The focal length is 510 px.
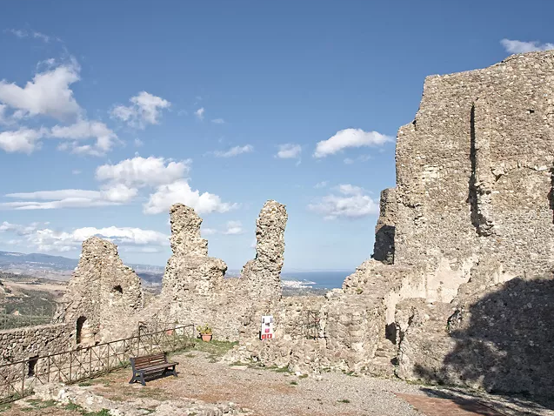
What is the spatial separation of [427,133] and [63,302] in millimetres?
19660

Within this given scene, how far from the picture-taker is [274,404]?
42.7ft

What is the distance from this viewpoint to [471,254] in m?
23.0

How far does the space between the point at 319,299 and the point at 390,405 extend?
43.0 feet

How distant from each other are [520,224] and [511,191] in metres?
1.52

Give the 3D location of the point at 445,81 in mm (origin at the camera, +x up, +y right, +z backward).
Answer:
(6208, 8278, -25046)

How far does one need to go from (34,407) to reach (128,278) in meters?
14.5

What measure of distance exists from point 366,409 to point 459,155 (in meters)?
15.3

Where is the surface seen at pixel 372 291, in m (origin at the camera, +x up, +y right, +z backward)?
(-3.20, 3.65, -19.53)

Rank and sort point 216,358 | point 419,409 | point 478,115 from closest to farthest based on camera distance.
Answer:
1. point 419,409
2. point 216,358
3. point 478,115

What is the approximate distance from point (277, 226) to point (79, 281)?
1061cm

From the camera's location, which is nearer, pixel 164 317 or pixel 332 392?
pixel 332 392

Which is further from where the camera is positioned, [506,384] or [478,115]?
[478,115]

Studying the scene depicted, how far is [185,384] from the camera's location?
602 inches

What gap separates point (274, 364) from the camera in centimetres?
1816

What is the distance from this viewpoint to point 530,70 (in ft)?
75.1

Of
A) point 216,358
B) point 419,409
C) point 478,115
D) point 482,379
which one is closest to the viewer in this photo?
point 419,409

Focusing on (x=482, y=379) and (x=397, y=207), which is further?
(x=397, y=207)

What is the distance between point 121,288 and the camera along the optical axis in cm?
2686

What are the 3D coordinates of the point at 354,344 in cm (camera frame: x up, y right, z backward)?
(-453, 257, -1703)

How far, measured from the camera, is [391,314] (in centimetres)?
2013

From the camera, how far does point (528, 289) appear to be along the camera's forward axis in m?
16.8

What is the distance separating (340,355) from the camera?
56.0 feet
